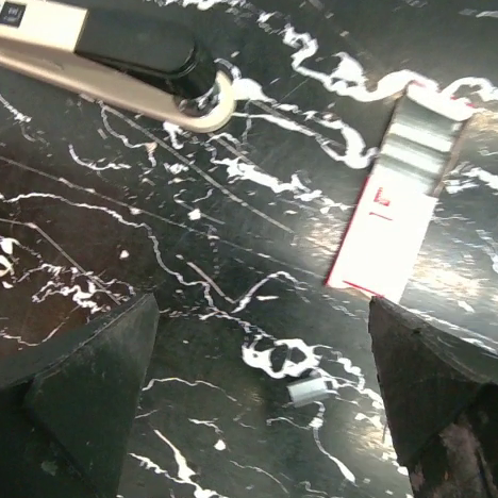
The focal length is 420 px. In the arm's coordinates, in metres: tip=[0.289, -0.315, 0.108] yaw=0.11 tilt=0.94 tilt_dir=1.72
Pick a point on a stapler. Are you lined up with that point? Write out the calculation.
Stapler: at (144, 65)
Spot straight below the gripper: (270, 297)
Offset right in the image ~ -0.057 m
Offset up in the image ~ 0.108 m
Image right, in the arm's axes = (cos(yaw), sin(yaw)) = (cos(0.11), sin(0.11)) = (0.994, 0.110)
Image up, in the arm's axes = (-sin(yaw), cos(yaw)) = (-0.110, 0.994)
Move = offset right * image right + offset up * image up = -0.057 * (0.994, 0.110) + 0.108 * (-0.110, 0.994) = (-0.069, 0.101) m
Target = tip + move = (0.289, -0.315) + (-0.069, 0.101) = (0.220, -0.214) m
Distance to move = sqrt((-0.069)**2 + 0.101**2) = 0.122 m
Lined up (within 0.02 m)? 0.122 >= 0.02, so no
